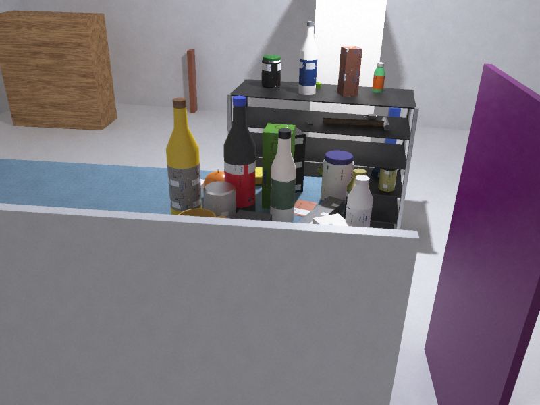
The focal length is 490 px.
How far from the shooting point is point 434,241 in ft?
7.870

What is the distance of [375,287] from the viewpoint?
70.8cm

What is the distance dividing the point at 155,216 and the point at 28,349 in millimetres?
361

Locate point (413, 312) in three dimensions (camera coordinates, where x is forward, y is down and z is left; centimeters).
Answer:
(191.1, 42.9, -55.7)

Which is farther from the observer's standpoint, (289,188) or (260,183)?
(260,183)

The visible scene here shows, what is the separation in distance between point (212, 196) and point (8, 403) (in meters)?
0.559

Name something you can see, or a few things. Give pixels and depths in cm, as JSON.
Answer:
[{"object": "bottle", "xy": [283, 180], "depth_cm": 115.6}, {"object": "card", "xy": [304, 207], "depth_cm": 128.9}, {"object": "jar", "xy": [336, 174], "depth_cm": 125.8}]

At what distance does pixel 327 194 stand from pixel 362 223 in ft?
0.714

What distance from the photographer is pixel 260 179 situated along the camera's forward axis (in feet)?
4.583

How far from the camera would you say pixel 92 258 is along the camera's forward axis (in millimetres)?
737

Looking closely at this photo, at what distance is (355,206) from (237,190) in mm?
284

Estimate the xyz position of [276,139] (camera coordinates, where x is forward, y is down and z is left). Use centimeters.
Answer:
(119.4, -15.3, -1.6)

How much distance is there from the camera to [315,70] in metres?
2.134

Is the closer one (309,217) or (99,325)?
(99,325)

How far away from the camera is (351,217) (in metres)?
1.097

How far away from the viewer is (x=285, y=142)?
1130 mm

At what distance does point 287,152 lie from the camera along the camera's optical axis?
1.142m

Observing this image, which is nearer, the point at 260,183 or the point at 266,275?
the point at 266,275
